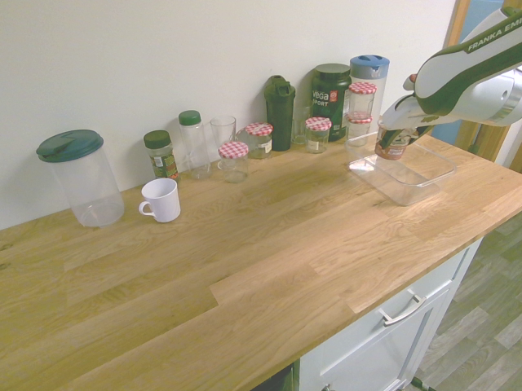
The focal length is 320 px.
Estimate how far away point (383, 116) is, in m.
0.679
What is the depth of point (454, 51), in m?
0.462
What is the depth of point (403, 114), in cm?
63.7
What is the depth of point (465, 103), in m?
0.485
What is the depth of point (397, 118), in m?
0.647
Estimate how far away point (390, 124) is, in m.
0.665
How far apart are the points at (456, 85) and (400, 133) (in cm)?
26.9
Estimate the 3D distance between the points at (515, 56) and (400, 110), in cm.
25.6
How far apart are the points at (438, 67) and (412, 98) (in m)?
0.138
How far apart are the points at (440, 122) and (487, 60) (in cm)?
32.1
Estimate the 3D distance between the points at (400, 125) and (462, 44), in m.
0.229
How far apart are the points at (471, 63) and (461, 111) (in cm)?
8.7
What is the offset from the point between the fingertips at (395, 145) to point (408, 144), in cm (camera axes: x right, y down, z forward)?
3.2, -0.2, -0.1
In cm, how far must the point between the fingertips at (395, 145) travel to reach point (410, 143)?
3.6
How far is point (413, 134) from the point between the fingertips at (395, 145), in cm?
4.8
